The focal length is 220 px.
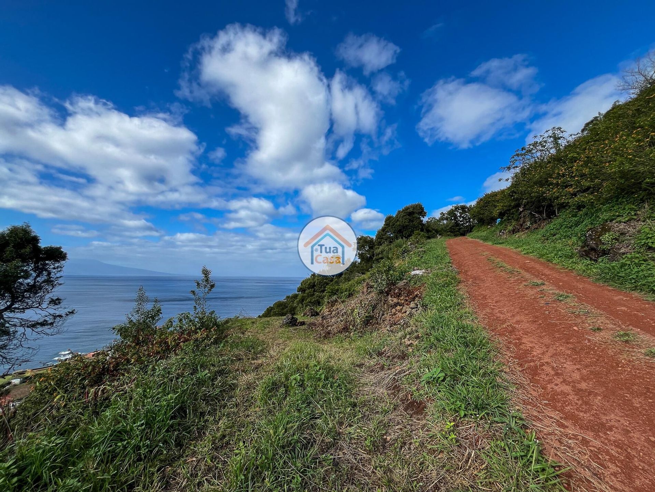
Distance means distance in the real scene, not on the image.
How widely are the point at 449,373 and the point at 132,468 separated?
130 inches

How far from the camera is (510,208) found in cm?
1684

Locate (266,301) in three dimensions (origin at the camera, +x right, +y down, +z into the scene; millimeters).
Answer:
(-8169, 7433, 29875)

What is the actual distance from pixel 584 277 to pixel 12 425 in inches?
390

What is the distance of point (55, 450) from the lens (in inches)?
79.5

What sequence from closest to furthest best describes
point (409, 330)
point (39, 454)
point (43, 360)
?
point (39, 454) < point (409, 330) < point (43, 360)

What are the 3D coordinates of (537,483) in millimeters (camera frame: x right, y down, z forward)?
(1444, 1629, 1521)

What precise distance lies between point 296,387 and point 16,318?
54.1 ft

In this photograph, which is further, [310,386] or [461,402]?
[310,386]

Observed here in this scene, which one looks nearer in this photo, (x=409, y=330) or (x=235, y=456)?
(x=235, y=456)

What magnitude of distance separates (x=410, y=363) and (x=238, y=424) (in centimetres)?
231

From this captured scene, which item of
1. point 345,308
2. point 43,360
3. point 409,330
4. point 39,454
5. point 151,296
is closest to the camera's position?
point 39,454

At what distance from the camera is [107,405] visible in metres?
2.74

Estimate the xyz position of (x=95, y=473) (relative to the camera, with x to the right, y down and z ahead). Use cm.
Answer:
(-199, 194, 190)

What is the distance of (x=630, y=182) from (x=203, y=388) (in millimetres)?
11314

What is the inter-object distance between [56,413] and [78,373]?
719 millimetres

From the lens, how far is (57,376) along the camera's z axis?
9.87ft

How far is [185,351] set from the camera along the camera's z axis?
3836 mm

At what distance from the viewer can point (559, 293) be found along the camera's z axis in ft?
14.0

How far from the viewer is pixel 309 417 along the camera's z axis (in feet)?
8.15

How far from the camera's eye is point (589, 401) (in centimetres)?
205

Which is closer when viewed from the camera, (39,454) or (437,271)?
(39,454)

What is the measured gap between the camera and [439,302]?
474cm
